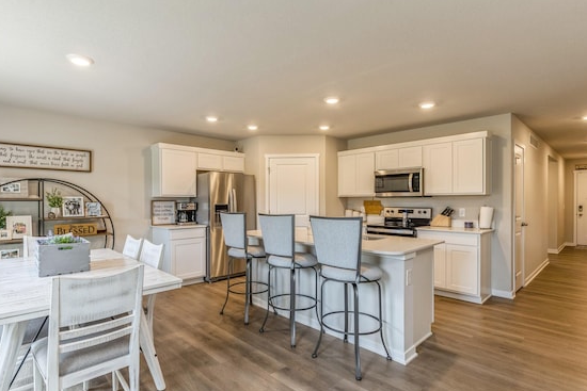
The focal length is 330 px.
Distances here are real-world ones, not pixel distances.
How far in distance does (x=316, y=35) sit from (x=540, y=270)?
5858mm

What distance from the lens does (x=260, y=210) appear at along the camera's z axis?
5465 mm

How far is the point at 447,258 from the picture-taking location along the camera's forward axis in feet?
13.8

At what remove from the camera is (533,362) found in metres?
2.55

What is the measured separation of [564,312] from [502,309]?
0.58 m

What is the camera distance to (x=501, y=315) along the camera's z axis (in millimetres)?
3596

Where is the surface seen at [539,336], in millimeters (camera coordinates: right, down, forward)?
(2213, 1275, 3055)

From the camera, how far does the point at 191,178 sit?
496 cm

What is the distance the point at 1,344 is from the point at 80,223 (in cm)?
280

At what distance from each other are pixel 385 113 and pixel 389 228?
1583 millimetres

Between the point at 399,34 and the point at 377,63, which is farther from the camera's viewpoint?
the point at 377,63

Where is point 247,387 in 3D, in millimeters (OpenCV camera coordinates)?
(-313, 1287, 2150)

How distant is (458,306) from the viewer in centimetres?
390

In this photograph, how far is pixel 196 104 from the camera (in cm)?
367

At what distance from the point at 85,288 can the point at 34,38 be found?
1754 millimetres

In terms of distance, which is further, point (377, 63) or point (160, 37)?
point (377, 63)

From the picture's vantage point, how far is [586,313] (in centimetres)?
366

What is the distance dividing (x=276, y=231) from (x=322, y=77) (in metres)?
1.41

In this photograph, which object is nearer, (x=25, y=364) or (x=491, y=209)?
(x=25, y=364)

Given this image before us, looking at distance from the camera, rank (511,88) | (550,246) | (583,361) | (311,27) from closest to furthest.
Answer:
(311,27) < (583,361) < (511,88) < (550,246)

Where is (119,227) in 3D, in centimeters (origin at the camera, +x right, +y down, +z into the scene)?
(-243, 45, 445)

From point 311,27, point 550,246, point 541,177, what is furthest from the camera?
point 550,246

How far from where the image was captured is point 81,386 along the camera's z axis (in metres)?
2.12
